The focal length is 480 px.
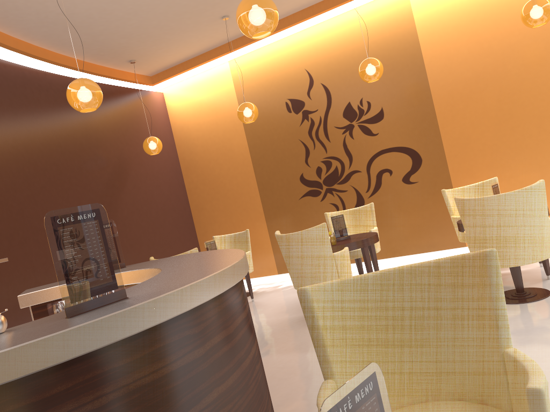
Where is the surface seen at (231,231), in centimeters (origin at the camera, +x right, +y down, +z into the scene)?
(-79, 46, 857)

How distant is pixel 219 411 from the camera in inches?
80.9

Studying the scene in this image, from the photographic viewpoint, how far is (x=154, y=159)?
27.3 ft

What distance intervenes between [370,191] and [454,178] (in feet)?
4.01

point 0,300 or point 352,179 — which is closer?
point 0,300

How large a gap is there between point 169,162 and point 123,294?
6908 mm

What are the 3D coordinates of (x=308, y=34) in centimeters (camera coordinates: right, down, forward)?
(52, -269, 746)

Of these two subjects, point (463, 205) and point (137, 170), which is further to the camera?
point (137, 170)

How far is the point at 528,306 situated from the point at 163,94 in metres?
7.09

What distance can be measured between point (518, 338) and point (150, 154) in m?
5.82

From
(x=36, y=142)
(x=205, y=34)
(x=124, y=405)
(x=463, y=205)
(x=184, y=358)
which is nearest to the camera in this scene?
(x=124, y=405)

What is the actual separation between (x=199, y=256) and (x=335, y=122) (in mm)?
4719

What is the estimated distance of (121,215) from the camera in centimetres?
733

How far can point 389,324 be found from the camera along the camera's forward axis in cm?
188

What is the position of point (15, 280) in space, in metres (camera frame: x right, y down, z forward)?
(-2.84, 0.82, 5.23)

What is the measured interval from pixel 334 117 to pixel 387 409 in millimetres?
6782

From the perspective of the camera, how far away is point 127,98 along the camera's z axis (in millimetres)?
8025

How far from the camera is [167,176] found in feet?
28.0

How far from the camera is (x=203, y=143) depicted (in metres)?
8.62

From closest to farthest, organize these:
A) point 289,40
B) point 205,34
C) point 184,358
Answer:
point 184,358 → point 205,34 → point 289,40

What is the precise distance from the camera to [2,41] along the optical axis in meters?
5.53

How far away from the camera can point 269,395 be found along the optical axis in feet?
8.92

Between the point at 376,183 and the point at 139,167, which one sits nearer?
the point at 376,183
